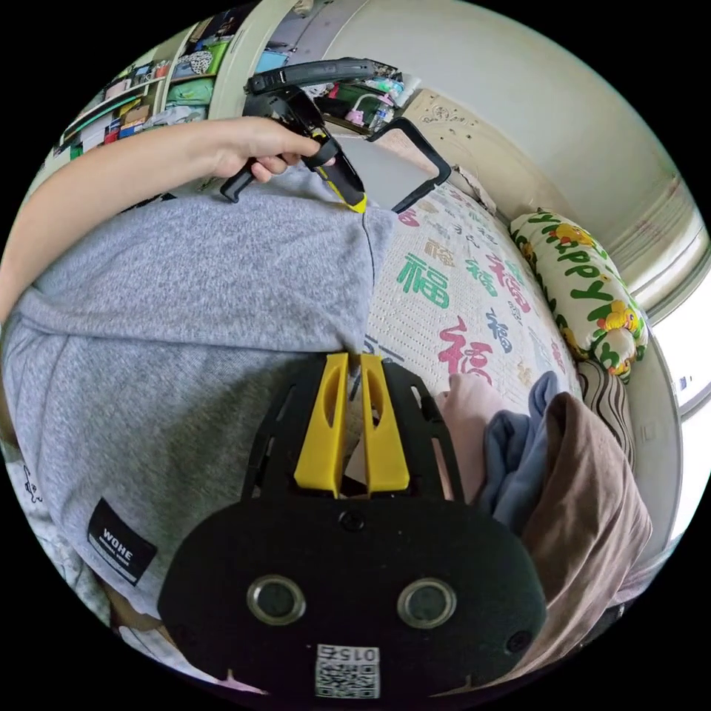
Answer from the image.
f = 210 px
> is the spot at pixel (512,399) further away than 20 centimetres from cam
Yes or no?
Yes.
> From where the camera is, is the spot at pixel (443,378) the more distant one compared to the spot at pixel (491,241)? Yes or no?
No.
> Between the spot at pixel (499,318) and the spot at pixel (265,384), which is further from where the shot was taken?
The spot at pixel (499,318).
> From the camera's point of view, is the spot at pixel (415,321) more than 20 centimetres away? Yes or no?
Yes.
> What's the 3D distance the spot at pixel (512,399) to the spot at pixel (491,241)? Write numbers in words.
Seventy-nine centimetres.
> Does the gap between the lens and the spot at pixel (355,479) exceed 11 centimetres? Yes or no?
Yes.
